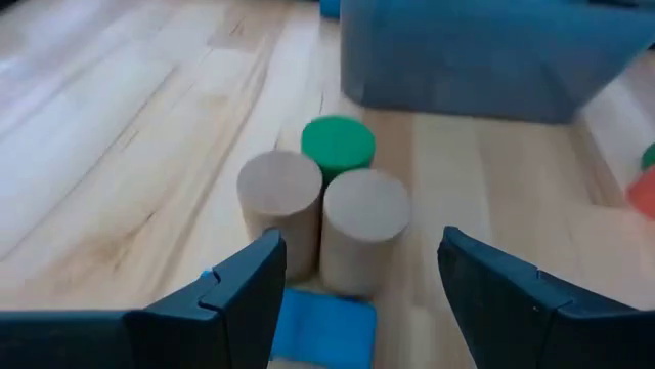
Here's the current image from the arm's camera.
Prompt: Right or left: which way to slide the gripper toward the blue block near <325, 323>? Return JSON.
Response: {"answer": "left"}

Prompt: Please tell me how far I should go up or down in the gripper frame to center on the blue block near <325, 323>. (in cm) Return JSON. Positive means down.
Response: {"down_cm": 3.8}

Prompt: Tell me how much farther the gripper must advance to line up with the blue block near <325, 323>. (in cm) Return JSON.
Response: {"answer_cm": 0.7}

